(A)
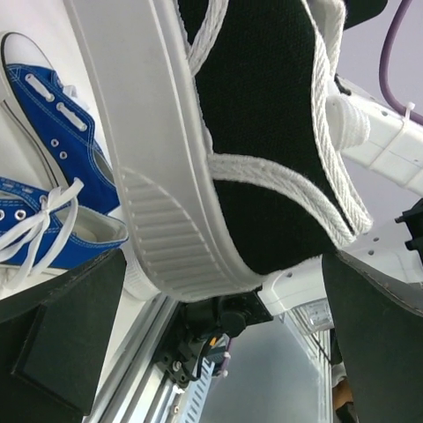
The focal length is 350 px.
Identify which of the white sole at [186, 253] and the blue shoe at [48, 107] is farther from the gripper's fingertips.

the blue shoe

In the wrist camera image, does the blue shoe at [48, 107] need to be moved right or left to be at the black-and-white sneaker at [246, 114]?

right

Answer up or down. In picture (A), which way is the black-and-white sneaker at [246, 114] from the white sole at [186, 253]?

up

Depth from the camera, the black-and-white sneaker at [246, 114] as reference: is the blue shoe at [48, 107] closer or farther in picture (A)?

farther

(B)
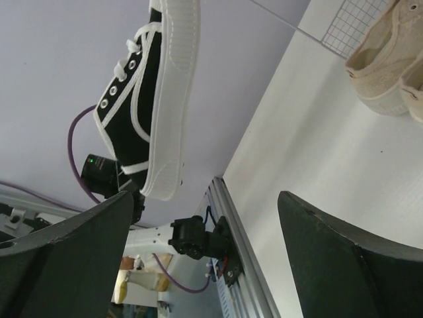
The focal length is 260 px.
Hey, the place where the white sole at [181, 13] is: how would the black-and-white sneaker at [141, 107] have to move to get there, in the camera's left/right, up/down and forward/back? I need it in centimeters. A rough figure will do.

right by 4 cm / up by 7 cm / back by 4 cm

